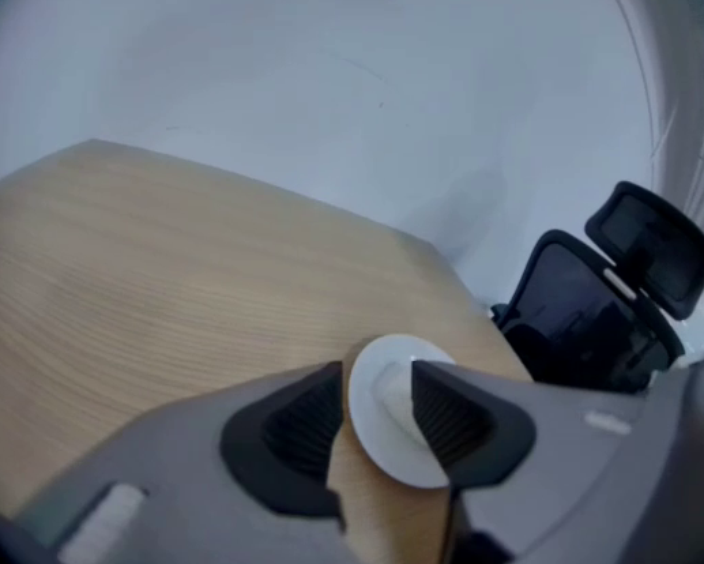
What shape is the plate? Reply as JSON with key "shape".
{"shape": "round"}
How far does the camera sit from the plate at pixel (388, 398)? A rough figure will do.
0.18 m.
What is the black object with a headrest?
It is an office chair.
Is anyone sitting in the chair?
No, the chair is empty.
